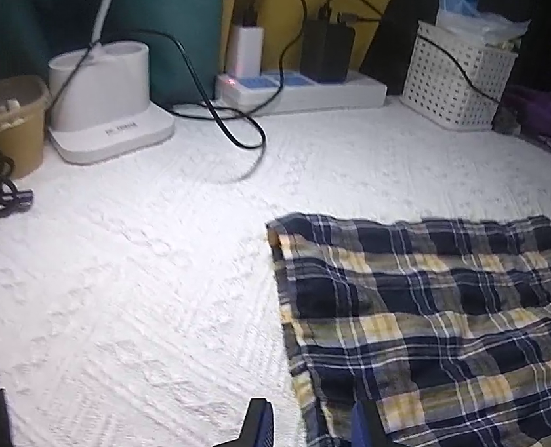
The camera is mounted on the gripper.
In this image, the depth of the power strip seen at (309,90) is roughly 40.9 centimeters.
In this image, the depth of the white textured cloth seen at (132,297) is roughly 19.7 centimeters.
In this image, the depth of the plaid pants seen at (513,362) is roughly 17.5 centimeters.
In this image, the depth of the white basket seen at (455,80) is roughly 40.9 centimeters.
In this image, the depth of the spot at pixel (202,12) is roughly 32.7 centimeters.
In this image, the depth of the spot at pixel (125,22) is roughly 31.5 centimeters.
